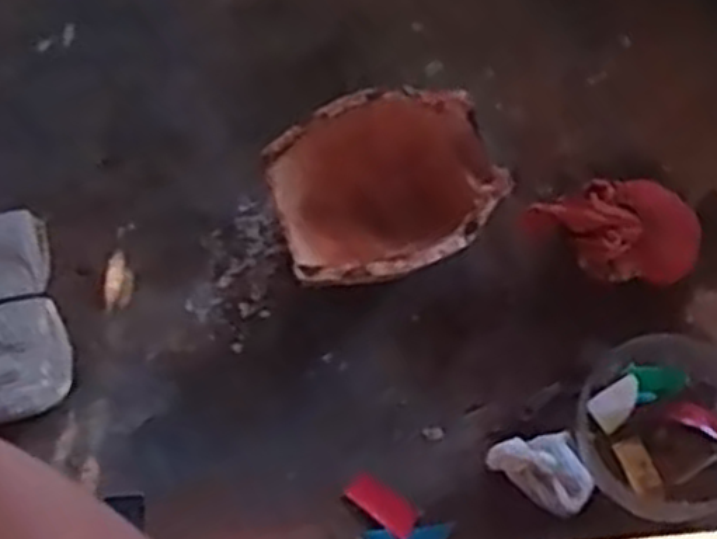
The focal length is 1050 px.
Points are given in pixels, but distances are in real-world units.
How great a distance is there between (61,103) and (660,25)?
929mm

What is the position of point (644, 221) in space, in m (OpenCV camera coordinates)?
(0.404, -0.068, 1.472)

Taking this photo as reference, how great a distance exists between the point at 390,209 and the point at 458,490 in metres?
0.420

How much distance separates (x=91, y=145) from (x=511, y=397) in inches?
30.24

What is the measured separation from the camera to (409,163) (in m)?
1.547

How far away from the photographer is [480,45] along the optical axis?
1.678 metres

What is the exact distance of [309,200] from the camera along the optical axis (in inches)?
60.87

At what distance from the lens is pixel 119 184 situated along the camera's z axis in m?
1.725

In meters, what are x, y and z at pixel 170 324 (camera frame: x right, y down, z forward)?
(-0.277, 0.082, 1.553)

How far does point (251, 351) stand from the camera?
60.34 inches

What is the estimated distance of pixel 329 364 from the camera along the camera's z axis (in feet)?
4.960

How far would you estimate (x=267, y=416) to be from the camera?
150.2 centimetres

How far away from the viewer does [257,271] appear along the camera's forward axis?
157.1 cm

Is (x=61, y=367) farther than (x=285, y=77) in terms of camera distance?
No

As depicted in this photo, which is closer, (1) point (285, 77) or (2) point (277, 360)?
(2) point (277, 360)

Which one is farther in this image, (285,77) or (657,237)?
(285,77)

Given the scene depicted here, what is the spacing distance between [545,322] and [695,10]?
0.532 metres

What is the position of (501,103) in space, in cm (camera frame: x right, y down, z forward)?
(22.8, -26.5, 166.4)

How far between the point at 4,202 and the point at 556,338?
0.927 metres

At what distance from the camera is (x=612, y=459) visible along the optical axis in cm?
140.1

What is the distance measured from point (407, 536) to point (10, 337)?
2.107 feet
